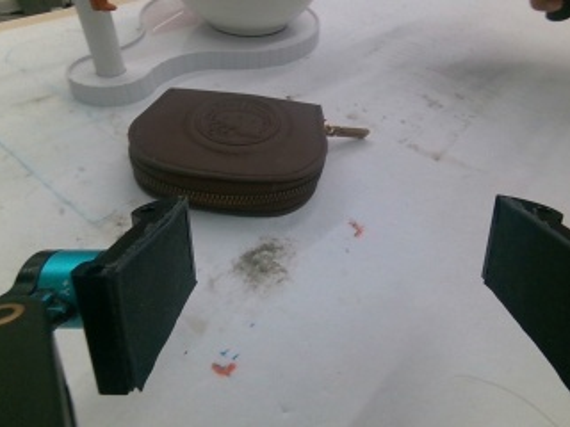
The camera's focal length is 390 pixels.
Query: Am I right that the pouch seen at (228, 150) is wider than 6 centimeters? Answer yes or no.
Result: yes
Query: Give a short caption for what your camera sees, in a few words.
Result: Open gripper facing a brown zippered pouch
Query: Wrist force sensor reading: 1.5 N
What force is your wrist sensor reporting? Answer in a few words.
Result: 1.5 N
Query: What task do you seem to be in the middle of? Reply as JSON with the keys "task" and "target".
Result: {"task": "reaching toward an item with an open gripper, possibly to pick it up", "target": "brown zippered pouch"}
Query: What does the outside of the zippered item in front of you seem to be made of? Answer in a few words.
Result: Brown leather or imitation leather
